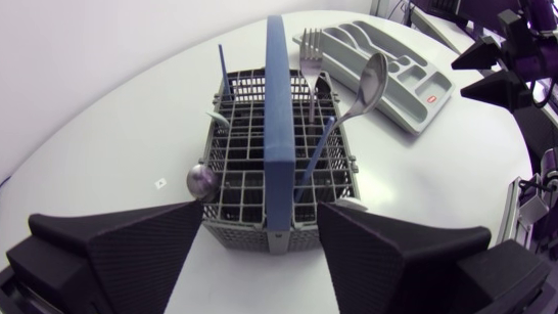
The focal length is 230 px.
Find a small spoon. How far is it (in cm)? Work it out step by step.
Pixel: (199, 179)
Endpoints: (190, 194), (213, 171)
Size in pixels = sqrt((213 - 190)**2 + (194 - 171)**2) = 33 px
Actual size ~ 3.2 cm
Distance from the camera = focal length * actual size / size in pixels = 230 * 3.2 / 33 = 22.3 cm
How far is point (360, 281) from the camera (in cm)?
5.7
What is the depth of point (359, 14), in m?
0.786
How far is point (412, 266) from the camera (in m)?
0.036
